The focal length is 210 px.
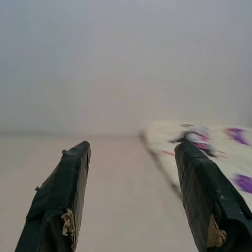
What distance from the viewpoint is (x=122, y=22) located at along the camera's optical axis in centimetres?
82.0

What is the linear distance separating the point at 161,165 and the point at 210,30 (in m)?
0.585

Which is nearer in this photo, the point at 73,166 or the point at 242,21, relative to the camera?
the point at 73,166

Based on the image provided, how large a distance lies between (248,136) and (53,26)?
3.207 feet

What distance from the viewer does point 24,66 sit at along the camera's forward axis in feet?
2.651

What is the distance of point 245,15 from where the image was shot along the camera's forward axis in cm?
89.3

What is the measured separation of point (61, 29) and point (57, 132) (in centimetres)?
42.4

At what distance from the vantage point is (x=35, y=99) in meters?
0.862

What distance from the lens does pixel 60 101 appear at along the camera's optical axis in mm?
884

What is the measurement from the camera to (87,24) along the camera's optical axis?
31.46 inches

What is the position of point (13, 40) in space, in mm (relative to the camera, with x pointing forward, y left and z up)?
(771, 424, 321)

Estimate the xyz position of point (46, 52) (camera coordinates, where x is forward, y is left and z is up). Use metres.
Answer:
(0.804, 0.309, 0.286)

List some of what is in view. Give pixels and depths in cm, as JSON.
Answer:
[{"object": "blanket", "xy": [227, 157], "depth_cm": 89.2}]

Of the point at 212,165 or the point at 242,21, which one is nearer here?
the point at 212,165

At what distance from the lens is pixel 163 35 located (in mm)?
865

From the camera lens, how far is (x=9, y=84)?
0.821 meters

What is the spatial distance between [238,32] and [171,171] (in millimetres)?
649
